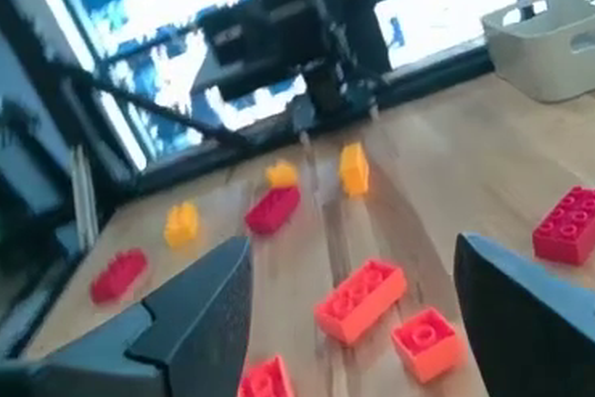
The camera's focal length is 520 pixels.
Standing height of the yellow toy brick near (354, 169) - 0.030 meters
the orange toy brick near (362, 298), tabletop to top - 0.021 meters
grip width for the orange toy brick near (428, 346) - 0.035 meters
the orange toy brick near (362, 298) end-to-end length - 0.069 meters
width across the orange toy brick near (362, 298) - 0.037 meters
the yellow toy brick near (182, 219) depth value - 0.609 meters
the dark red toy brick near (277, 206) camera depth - 0.548 meters
